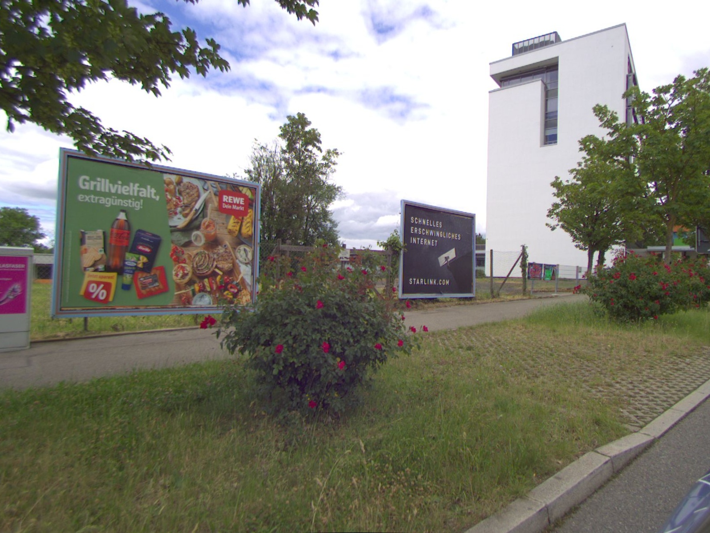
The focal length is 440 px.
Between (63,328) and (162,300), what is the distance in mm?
1749

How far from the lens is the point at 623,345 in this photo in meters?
7.75

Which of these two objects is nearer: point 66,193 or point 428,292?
point 66,193

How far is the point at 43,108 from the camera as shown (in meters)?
3.16

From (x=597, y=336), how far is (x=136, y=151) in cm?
852

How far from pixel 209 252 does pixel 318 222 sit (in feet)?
105

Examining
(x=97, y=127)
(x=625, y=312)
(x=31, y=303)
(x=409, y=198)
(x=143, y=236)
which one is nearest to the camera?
(x=97, y=127)

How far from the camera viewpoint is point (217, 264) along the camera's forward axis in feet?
30.8

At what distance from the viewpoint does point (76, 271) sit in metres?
7.76

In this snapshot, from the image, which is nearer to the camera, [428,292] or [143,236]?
[143,236]

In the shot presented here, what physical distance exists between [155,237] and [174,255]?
467mm

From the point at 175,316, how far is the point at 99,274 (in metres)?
2.40

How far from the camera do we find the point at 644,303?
32.0ft

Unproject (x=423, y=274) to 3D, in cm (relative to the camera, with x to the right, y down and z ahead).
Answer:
(211, 24, 1354)

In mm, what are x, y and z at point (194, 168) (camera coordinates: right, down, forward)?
(-3216, -1892, 8837)

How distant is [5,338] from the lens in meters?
6.59

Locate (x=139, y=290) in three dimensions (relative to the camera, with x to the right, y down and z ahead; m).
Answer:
(-4.10, 0.43, 8.43)

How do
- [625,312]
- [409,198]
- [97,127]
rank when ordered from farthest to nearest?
[409,198]
[625,312]
[97,127]

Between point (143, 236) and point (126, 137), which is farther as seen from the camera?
point (143, 236)

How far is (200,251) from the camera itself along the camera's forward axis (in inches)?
361

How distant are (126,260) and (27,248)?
168 centimetres

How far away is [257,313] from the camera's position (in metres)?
4.10

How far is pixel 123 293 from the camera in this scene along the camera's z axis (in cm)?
824
